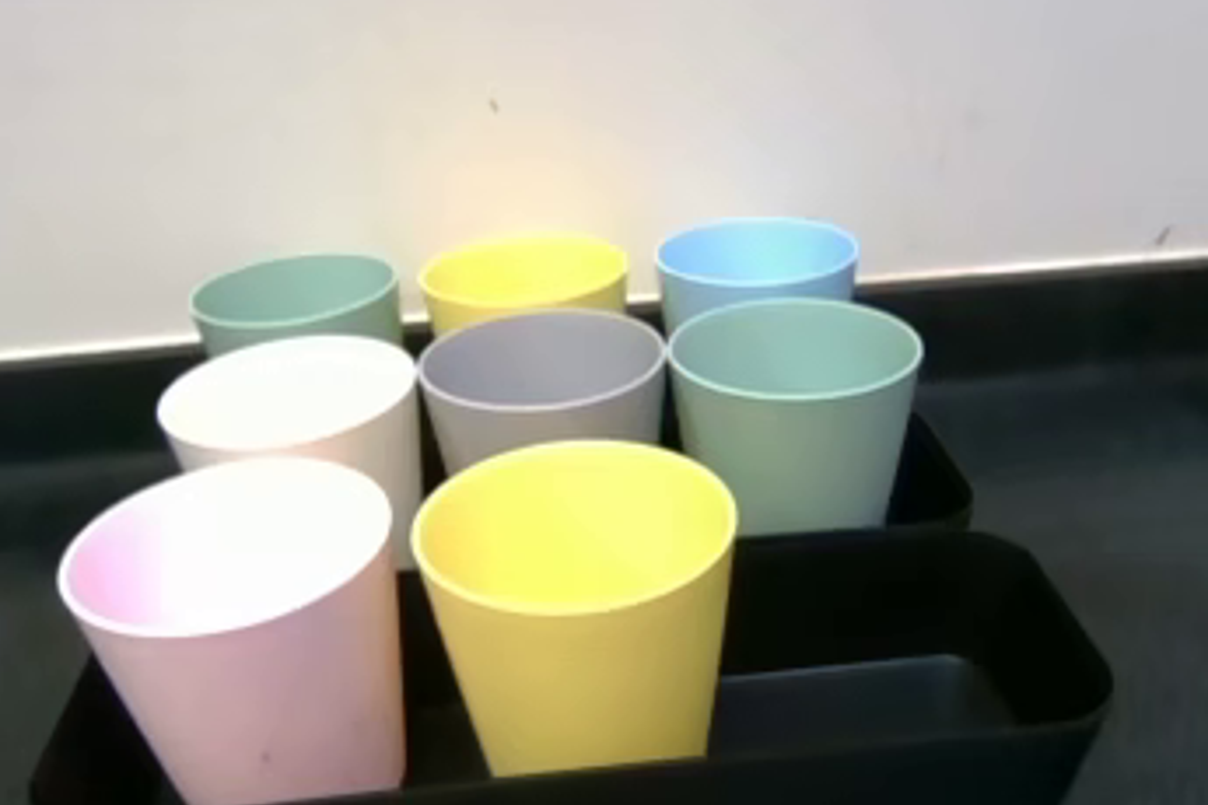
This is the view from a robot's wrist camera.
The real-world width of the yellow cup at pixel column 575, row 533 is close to 62 mm.
